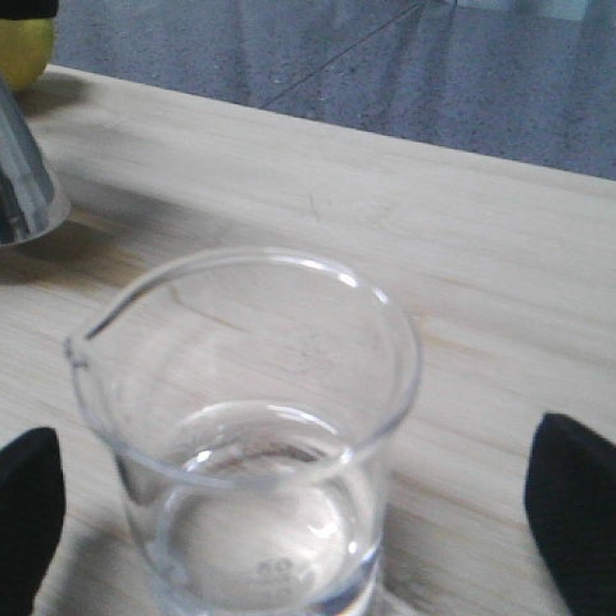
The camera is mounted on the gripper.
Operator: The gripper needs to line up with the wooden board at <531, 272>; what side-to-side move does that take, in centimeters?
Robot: Right: 7.6 cm
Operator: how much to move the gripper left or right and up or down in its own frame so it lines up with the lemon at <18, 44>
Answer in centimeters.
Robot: Left: 12.7 cm, up: 7.6 cm
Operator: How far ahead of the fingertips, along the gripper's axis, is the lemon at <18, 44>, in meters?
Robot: 0.216 m
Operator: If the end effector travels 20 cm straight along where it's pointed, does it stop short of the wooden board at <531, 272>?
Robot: No
